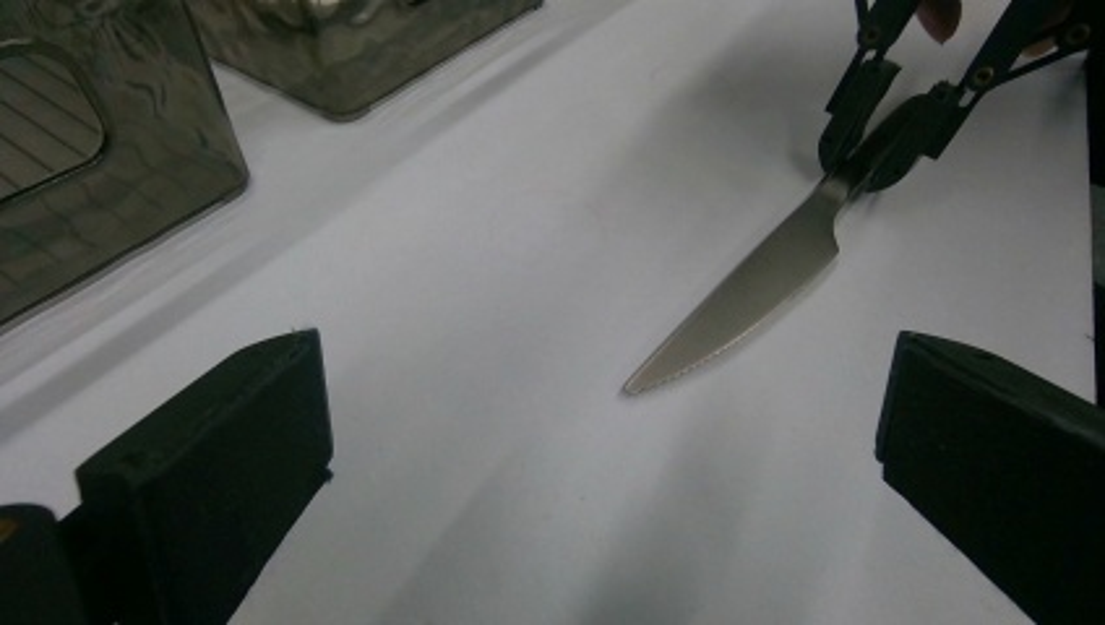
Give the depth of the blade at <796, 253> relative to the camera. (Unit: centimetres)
Approximately 19.5 centimetres.
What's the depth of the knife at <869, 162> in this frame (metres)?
Approximately 0.210 metres.
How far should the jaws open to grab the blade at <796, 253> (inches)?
Approximately 0.7 inches.
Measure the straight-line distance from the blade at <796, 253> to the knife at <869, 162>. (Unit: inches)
Approximately 2.0 inches.
